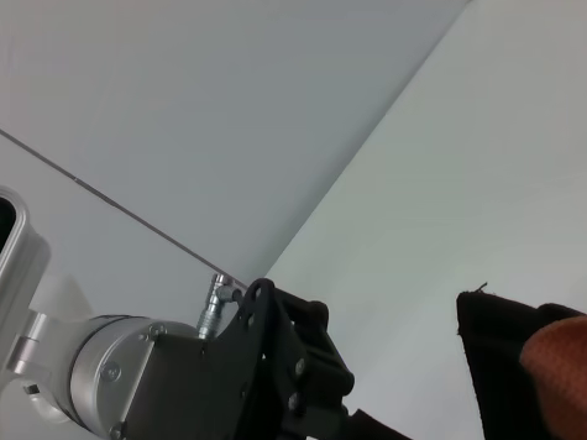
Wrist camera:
camera range to the point at (x=237, y=186) (cm): 78.7
distance camera to the point at (x=95, y=82) (cm): 70.6
far object the point at (x=309, y=139) vs the point at (x=365, y=370): point at (x=309, y=139)
camera depth of the point at (x=119, y=253) (cm): 76.5
the point at (x=336, y=190)-the point at (x=396, y=216) closer to camera: point at (x=396, y=216)
